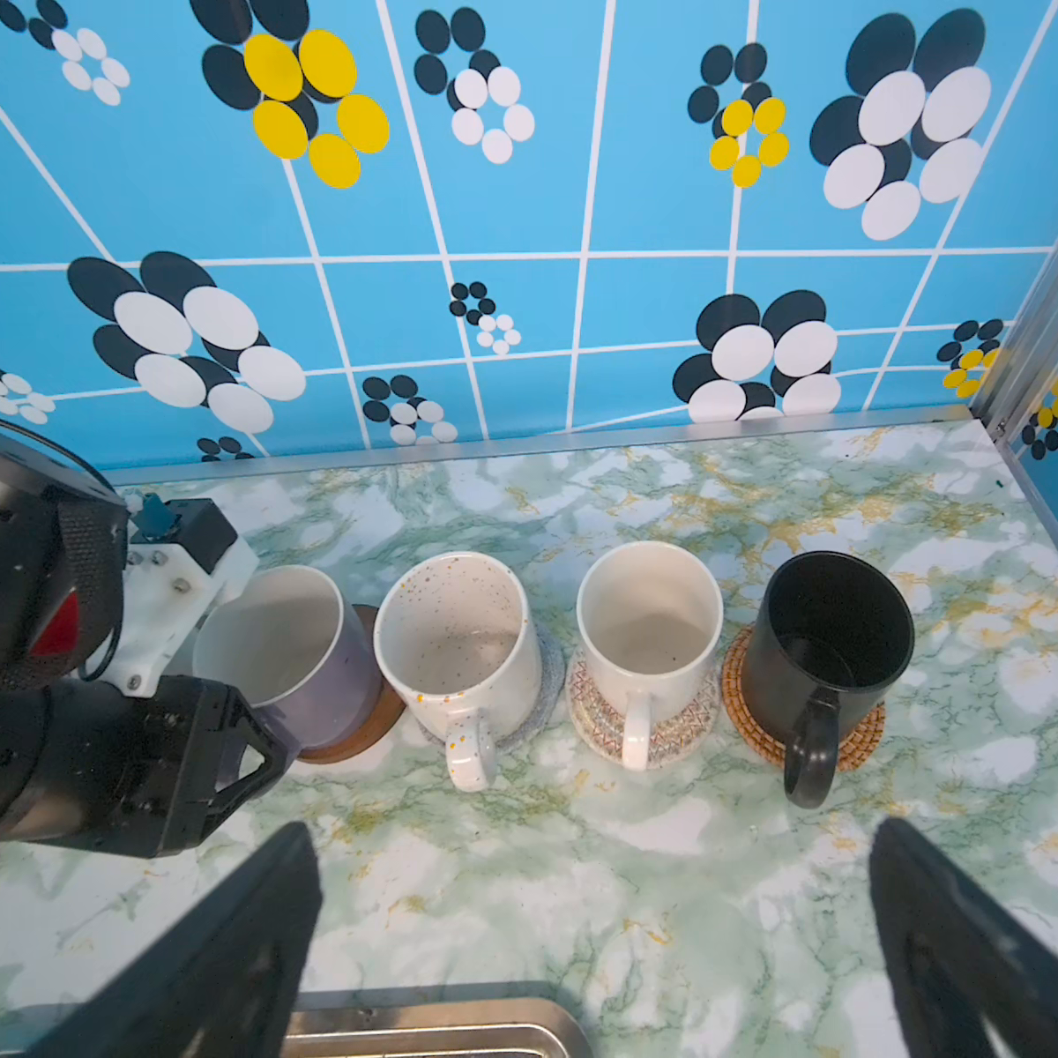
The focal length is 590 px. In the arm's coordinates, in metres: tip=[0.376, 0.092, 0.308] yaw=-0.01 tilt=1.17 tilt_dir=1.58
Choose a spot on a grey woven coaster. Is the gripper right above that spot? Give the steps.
Grey woven coaster: pixel (553, 677)
Where the gripper would land: (603, 996)
Error right in the picture ≈ -0.032 m
Error up in the picture ≈ 0.170 m
Picture right, in the arm's axes = (cos(yaw), sin(yaw)) = (cos(-0.01), sin(-0.01)) = (1.000, -0.010)
Picture up, in the arm's axes = (-sin(yaw), cos(yaw)) = (0.010, 1.000)
Move = error right × picture right + error up × picture up = -0.032 × (1.000, -0.010) + 0.170 × (0.010, 1.000) = (-0.030, 0.170) m
Target = tip + move = (0.376, 0.092) + (-0.030, 0.170) = (0.346, 0.262) m
Distance to move = √((-0.030)² + 0.170²) = 0.173 m
Lined up (within 0.02 m)? 0.173 ≥ 0.02, so no
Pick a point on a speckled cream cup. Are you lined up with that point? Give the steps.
Speckled cream cup: pixel (452, 626)
Where the gripper would land: (603, 996)
Error right in the picture ≈ -0.102 m
Error up in the picture ≈ 0.195 m
Picture right, in the arm's axes = (cos(yaw), sin(yaw)) = (cos(-0.01), sin(-0.01)) = (1.000, -0.010)
Picture up, in the arm's axes = (-sin(yaw), cos(yaw)) = (0.010, 1.000)
Move = error right × picture right + error up × picture up = -0.102 × (1.000, -0.010) + 0.195 × (0.010, 1.000) = (-0.100, 0.196) m
Target = tip + move = (0.376, 0.092) + (-0.100, 0.196) = (0.276, 0.288) m
Distance to move = √((-0.100)² + 0.196²) = 0.220 m
Lined up (within 0.02 m)? 0.220 ≥ 0.02, so no
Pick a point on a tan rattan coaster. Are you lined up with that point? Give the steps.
Tan rattan coaster: pixel (858, 747)
Where the gripper would land: (603, 996)
Error right in the picture ≈ 0.167 m
Error up in the picture ≈ 0.121 m
Picture right, in the arm's axes = (cos(yaw), sin(yaw)) = (cos(-0.01), sin(-0.01)) = (1.000, -0.010)
Picture up, in the arm's axes = (-sin(yaw), cos(yaw)) = (0.010, 1.000)
Move = error right × picture right + error up × picture up = 0.167 × (1.000, -0.010) + 0.121 × (0.010, 1.000) = (0.168, 0.119) m
Target = tip + move = (0.376, 0.092) + (0.168, 0.119) = (0.544, 0.211) m
Distance to move = √(0.168² + 0.119²) = 0.206 m
Lined up (within 0.02 m)? 0.206 ≥ 0.02, so no
